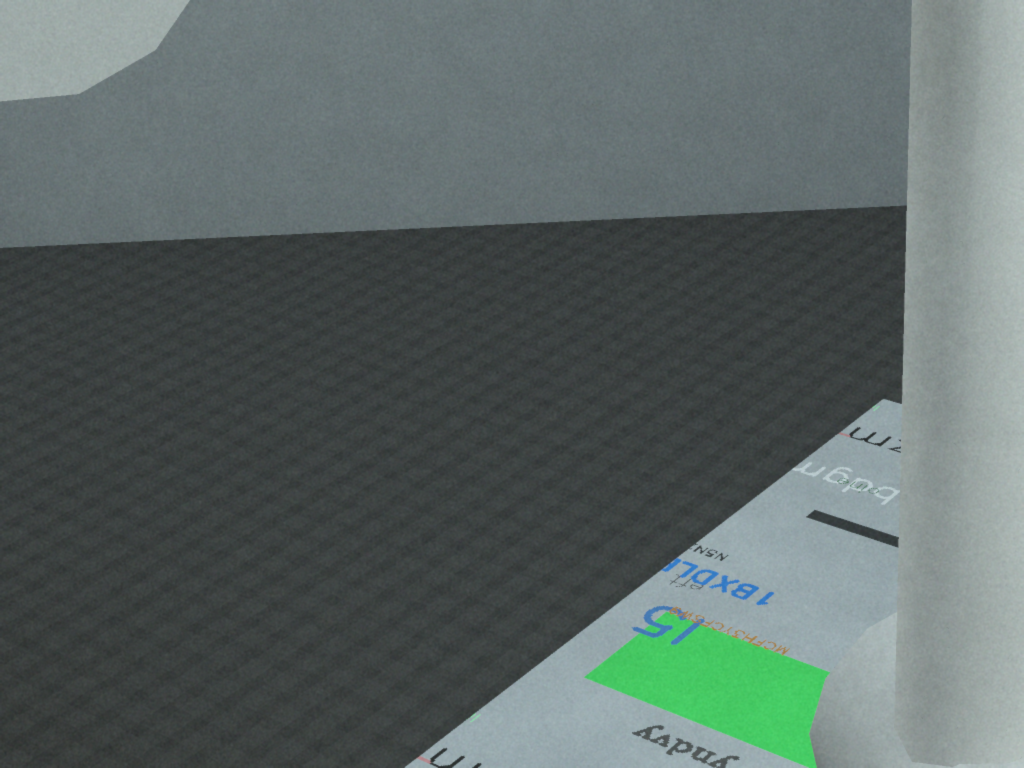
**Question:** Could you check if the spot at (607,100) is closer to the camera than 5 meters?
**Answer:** Yes.

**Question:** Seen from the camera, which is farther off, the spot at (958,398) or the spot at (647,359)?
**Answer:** The spot at (647,359).

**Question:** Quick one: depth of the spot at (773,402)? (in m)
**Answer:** ~2.85 meters.

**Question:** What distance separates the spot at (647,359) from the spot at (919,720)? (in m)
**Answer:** ~2.40 meters.

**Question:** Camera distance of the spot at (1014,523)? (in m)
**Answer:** ~0.53 meters.

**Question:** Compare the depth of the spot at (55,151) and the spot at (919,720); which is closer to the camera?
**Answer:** The spot at (919,720).

